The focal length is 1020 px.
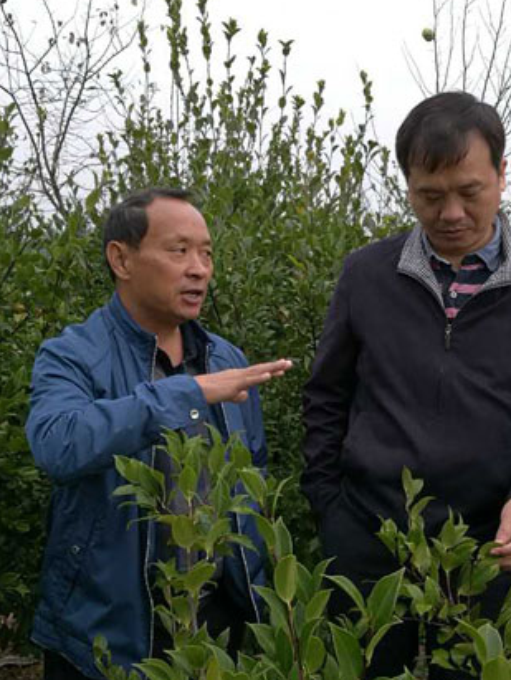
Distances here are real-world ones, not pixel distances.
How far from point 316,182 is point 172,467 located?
3591mm

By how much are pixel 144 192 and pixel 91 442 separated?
2.67 ft

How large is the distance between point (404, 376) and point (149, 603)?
866 mm

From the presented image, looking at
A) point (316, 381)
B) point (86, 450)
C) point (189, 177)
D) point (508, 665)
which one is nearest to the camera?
point (508, 665)

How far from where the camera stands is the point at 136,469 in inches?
58.0

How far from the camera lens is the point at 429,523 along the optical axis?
2.45 metres

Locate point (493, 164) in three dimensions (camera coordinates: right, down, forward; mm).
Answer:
(585, -429, 2515)

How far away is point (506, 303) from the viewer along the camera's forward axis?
2.55m

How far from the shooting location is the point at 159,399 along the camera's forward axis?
2.41m

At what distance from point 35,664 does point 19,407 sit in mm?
1924

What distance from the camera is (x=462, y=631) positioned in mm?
1430

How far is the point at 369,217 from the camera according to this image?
221 inches

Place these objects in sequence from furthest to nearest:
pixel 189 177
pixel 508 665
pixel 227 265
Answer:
pixel 189 177 > pixel 227 265 > pixel 508 665

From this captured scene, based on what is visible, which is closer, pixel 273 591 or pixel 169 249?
pixel 273 591

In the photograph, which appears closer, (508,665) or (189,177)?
(508,665)

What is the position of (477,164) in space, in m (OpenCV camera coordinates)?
(0.53, -0.42, 2.46)

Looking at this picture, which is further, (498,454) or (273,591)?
(498,454)

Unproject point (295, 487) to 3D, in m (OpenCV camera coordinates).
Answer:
(0.15, 0.55, 3.75)

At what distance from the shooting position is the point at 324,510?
2663mm

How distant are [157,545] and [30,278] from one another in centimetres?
136

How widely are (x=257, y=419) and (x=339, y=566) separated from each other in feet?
1.73

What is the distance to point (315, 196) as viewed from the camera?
18.9 ft

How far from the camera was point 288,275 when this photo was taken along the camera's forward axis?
4.14 metres
